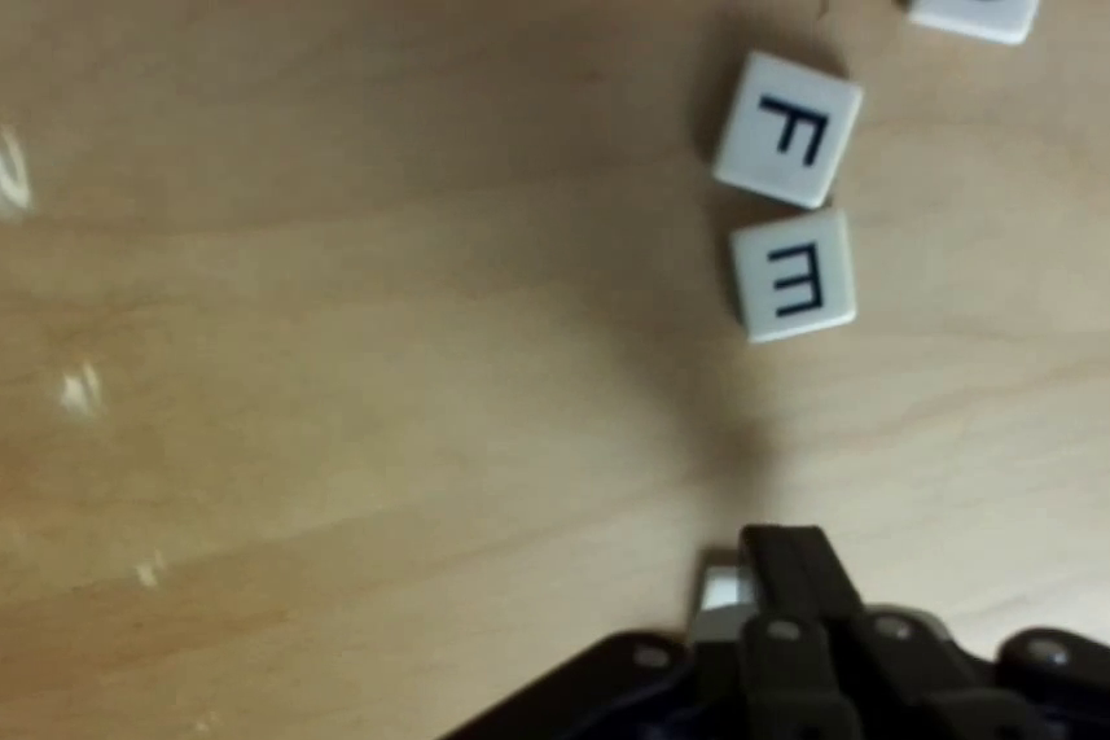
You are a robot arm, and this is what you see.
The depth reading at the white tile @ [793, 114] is 14.4 centimeters.
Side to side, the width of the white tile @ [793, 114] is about 1.9 centimeters.
